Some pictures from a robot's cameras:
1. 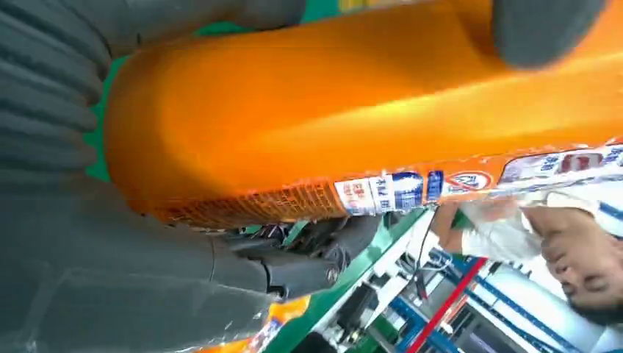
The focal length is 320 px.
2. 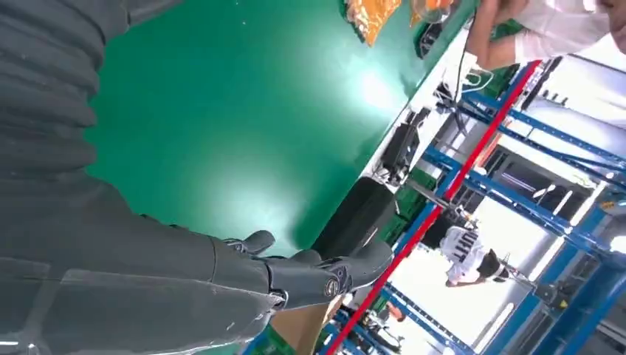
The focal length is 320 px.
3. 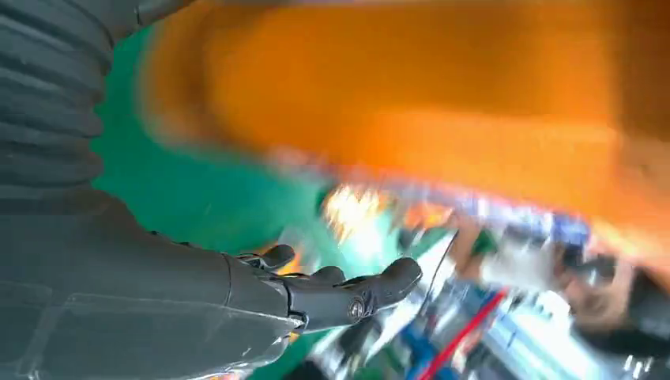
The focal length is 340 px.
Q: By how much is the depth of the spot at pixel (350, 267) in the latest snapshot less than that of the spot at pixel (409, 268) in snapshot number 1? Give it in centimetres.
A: 26.6
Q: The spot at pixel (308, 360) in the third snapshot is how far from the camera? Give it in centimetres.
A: 78.2
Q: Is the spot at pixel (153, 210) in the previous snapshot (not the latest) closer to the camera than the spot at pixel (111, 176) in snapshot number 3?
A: No.
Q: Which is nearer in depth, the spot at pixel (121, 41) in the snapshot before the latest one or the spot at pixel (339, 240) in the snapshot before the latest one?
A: spot at pixel (121, 41) in the snapshot before the latest one
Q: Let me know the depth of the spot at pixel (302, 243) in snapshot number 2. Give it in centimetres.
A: 79.8
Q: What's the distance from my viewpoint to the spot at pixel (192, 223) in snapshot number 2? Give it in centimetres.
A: 41.7
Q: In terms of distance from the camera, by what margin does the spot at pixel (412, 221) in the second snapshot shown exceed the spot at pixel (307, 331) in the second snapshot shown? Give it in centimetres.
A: 169.0
